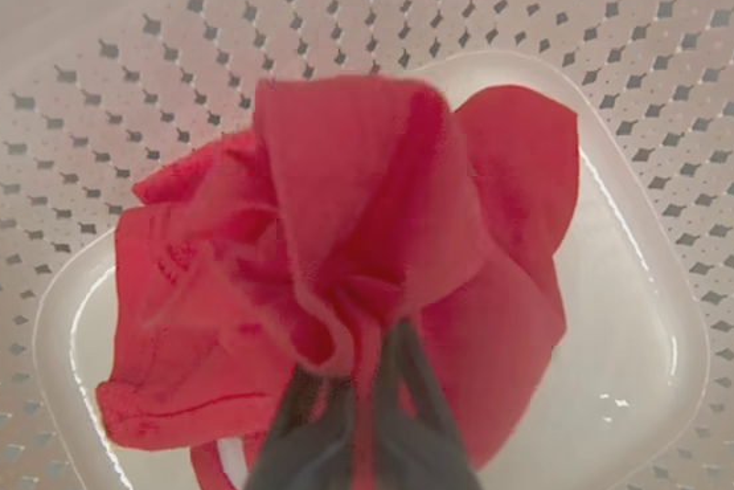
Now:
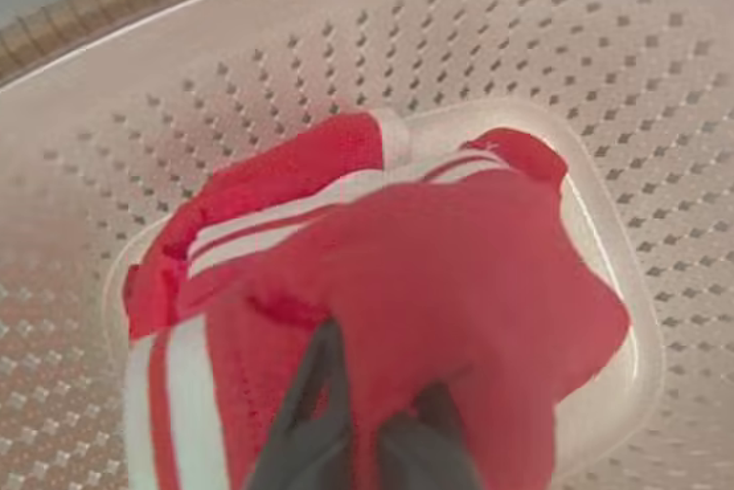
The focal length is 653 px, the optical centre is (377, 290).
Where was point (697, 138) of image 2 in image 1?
[731, 70]
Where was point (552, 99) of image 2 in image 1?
[542, 45]
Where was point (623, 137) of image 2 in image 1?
[634, 80]
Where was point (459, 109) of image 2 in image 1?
[432, 69]
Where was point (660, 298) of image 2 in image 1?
[696, 270]
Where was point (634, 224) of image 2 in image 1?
[656, 185]
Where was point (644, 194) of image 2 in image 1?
[666, 147]
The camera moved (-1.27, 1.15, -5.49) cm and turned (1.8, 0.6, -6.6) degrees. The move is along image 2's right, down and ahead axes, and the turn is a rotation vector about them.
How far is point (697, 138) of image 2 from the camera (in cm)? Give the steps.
In image 1: (731, 70)
Lens distortion: small
Without the rotation = (731, 70) rotated by (-1.8, -0.6, 6.6) degrees = (740, 135)
Disparity in x = 740 - 697 = 43 px
Pixels from centre = 740 - 377 = 363 px
Depth = (focal length * move right - pixels from centre * move ahead) / disparity = (653 * (-1.27) - 363 * (-5.49)) / 43 = (-829.31 - (-1992.87)) / 43 = 1163.56 / 43 = 27.1 cm
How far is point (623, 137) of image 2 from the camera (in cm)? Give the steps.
In image 1: (634, 80)
Lens distortion: small
Without the rotation = (634, 80) rotated by (-1.8, -0.6, 6.6) degrees = (645, 133)
Disparity in x = 645 - 623 = 22 px
Pixels from centre = 645 - 377 = 268 px
Depth = (focal length * move right - pixels from centre * move ahead) / disparity = (653 * (-1.27) - 268 * (-5.49)) / 22 = (-829.31 - (-1471.32)) / 22 = 642.01 / 22 = 29.2 cm
